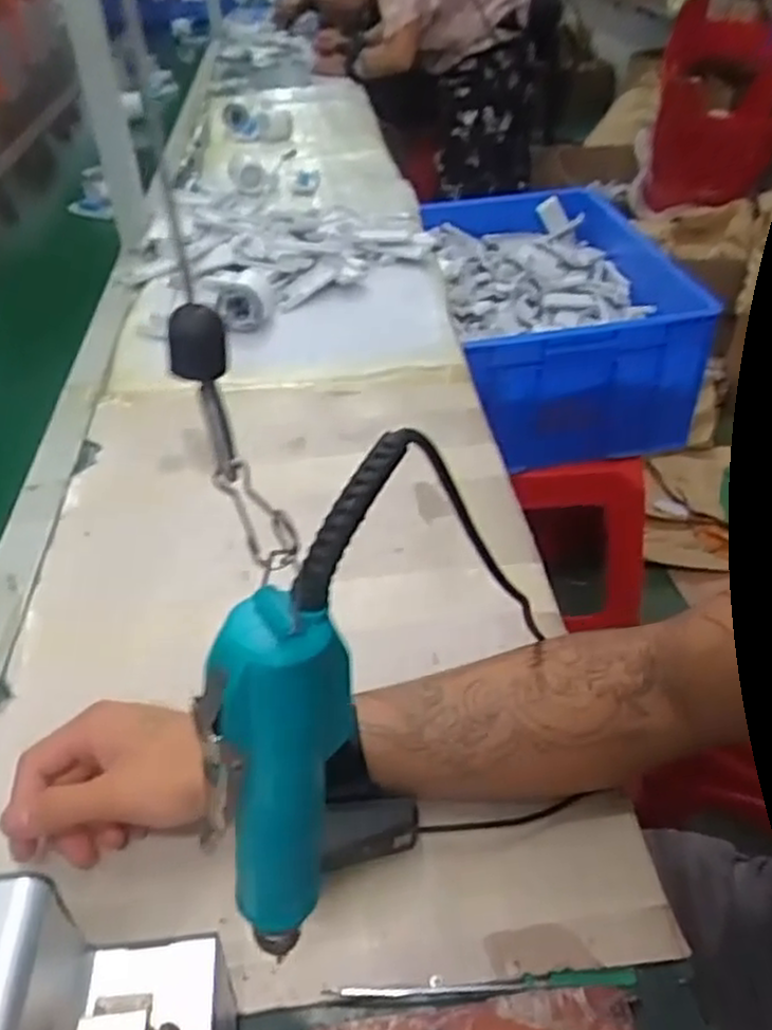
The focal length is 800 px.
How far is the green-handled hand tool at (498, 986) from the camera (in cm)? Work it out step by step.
Edge pixels: (327, 993), (636, 977)
Real size across the view: about 15.3 cm
Size in pixels = sqrt((636 - 327)^2 + (993 - 977)^2) = 309 px
Distance from the camera = focal length * real size / size in pixels = 800 * 15.3 / 309 = 39.6 cm
